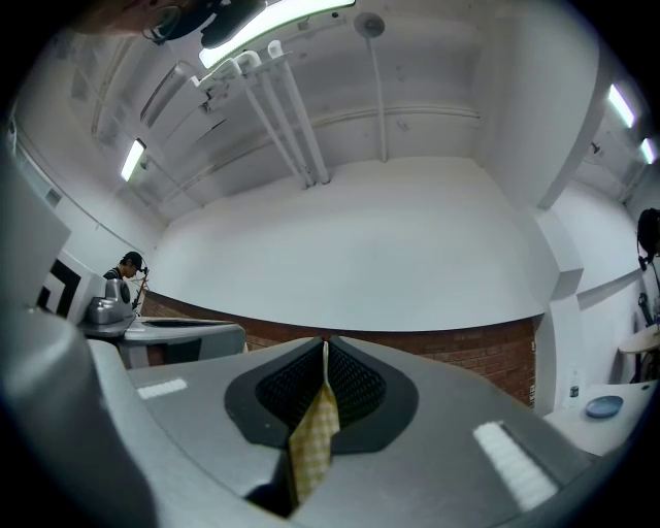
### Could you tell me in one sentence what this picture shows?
A wide-angle view from a gripper holding a yellow and white checked cloth in a white room with a low brick wall, ceiling pipes and lights, and a person in a dark cap off to the left.

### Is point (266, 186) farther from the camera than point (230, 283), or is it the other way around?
point (266, 186)

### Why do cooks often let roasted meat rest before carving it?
Resting lets the juices settle back through the meat, so less runs out when it is cut.

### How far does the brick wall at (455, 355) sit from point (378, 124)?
about 1.98 m

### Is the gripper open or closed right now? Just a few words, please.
Closed on a checked cloth.

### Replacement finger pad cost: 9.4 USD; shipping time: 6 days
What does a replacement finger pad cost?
A replacement finger pad costs 9.4 USD.

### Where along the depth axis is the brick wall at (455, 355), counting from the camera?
about 0.71 m

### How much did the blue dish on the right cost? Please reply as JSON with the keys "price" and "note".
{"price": null, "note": "The photo can't show what the blue dish cost."}

